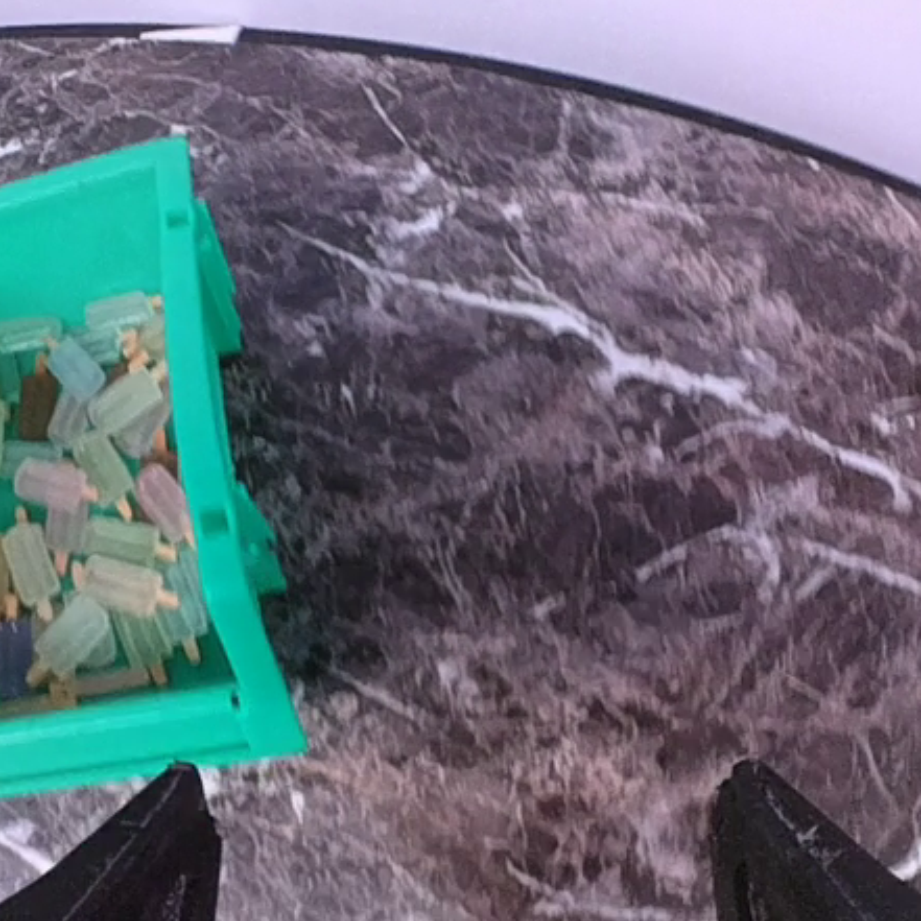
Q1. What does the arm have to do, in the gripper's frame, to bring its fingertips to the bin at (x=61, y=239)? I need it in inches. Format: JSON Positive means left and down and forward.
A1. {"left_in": 5.3, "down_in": -2.4, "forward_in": 6.0}

